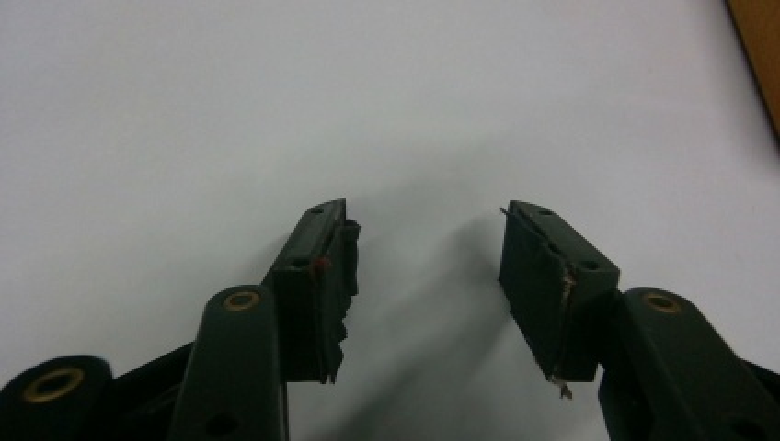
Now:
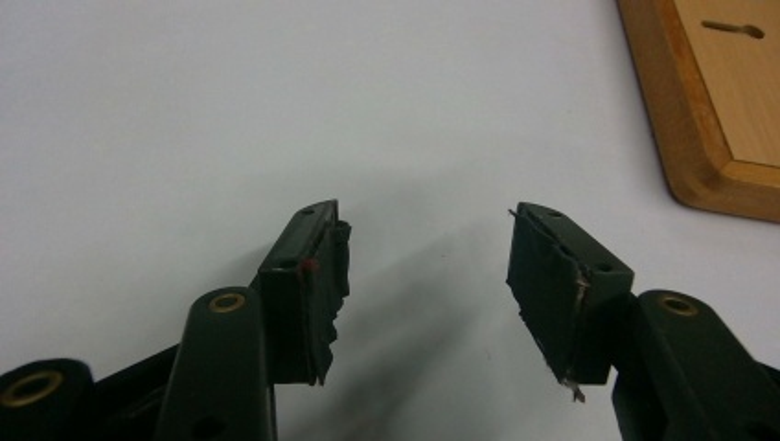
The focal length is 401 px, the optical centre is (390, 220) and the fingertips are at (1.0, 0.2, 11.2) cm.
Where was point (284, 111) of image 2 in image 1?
[310, 90]
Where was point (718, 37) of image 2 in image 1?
out of view
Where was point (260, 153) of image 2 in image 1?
[285, 136]
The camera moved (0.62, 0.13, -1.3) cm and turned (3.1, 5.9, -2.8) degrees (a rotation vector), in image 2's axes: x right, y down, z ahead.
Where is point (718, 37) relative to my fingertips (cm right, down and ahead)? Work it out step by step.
Same point in image 1: out of view, so can't triangulate
Depth by eye ~ 16.6 cm
Right of the camera ~ 13.7 cm
Down from the camera ~ -7.7 cm
Offset = (right, down, depth) - fingertips = (13.7, -7.7, 16.6) - (1.0, 0.2, 11.2) = (12.7, -7.9, 5.4) cm
Between the fingers? no
